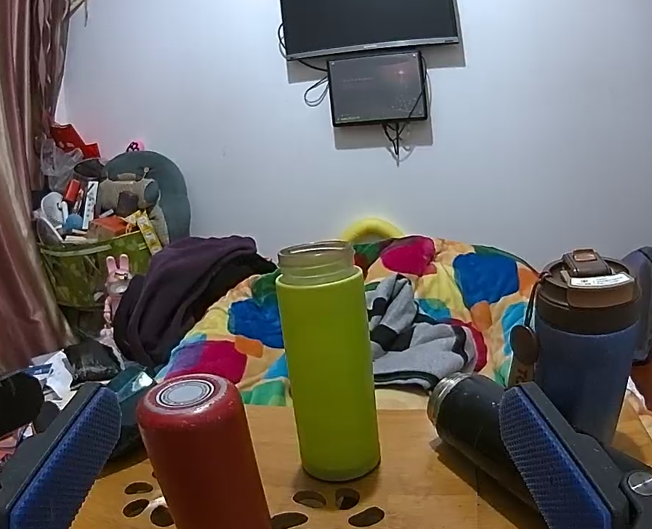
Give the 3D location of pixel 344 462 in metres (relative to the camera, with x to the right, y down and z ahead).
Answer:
(0.016, 0.152, 0.323)

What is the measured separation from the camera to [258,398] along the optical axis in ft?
2.358

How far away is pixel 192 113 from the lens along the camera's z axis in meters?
2.044

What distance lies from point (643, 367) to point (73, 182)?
9.137ft

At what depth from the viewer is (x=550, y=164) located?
1.749 m

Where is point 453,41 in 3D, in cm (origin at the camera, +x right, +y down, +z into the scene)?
(54.2, -92.8, 166.0)

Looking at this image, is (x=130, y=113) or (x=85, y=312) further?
(x=130, y=113)

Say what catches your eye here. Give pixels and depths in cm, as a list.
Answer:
- brown lid (588, 298): 25.7 cm

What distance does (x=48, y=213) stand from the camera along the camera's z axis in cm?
189.9

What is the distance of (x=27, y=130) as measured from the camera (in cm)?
187.0

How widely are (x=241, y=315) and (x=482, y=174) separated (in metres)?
1.323

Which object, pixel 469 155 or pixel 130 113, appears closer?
pixel 469 155

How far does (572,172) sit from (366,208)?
952mm

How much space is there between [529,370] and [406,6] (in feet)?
5.847

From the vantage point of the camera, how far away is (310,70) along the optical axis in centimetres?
187.5

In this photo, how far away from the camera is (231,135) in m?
2.035

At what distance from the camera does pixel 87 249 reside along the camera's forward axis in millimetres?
1777

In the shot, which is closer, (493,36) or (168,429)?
(168,429)
